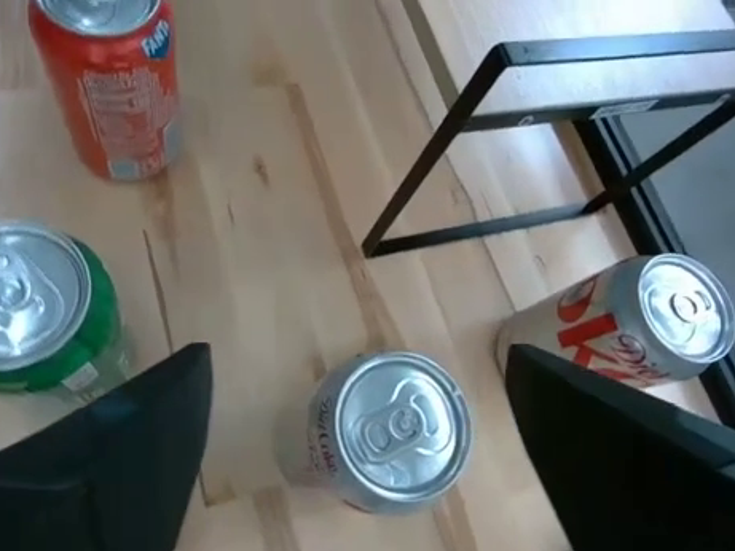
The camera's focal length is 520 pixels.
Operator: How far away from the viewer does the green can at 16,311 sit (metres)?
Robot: approx. 0.17 m
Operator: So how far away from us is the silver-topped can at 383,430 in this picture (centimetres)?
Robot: approx. 19 cm
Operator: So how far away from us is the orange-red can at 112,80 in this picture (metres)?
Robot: approx. 0.24 m
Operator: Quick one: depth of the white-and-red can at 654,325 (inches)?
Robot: approx. 9 in
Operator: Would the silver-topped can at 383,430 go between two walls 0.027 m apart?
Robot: nope
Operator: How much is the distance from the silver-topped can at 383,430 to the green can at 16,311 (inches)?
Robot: approx. 5 in
